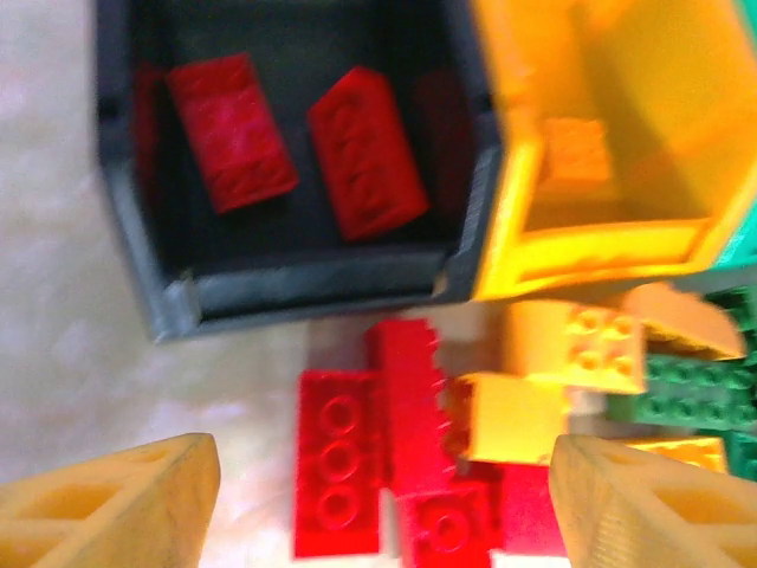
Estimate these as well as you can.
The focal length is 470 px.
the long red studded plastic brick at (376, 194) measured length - 6.7 cm.
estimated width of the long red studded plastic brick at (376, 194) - 3.9 cm.
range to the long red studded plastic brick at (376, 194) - 19.0 cm.
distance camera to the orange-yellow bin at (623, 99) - 24.0 cm.
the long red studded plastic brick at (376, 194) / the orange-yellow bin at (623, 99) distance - 15.0 cm.
